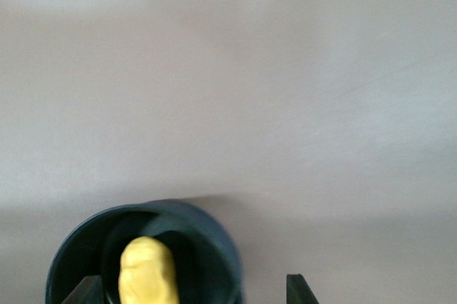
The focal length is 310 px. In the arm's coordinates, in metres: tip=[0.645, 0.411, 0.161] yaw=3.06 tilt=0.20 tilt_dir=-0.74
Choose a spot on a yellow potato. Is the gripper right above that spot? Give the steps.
Yellow potato: at (147, 286)
Spot straight below the gripper: (229, 224)
Error right in the image ≈ -0.067 m
Error up in the image ≈ -0.046 m
Image right, in the arm's axes = (cos(yaw), sin(yaw)) = (cos(3.06), sin(3.06)) = (-0.997, 0.082)
Image up, in the arm's axes = (-sin(yaw), cos(yaw)) = (-0.082, -0.997)
Move = error right × image right + error up × image up = -0.067 × (-0.997, 0.082) + (-0.046) × (-0.082, -0.997) = (0.071, 0.040) m
New position = tip + move = (0.645, 0.411) + (0.071, 0.040) = (0.716, 0.451) m
Distance to move = √(0.071² + 0.040²) = 0.081 m
Lined up (within 0.02 m)? 0.081 ≥ 0.02, so no
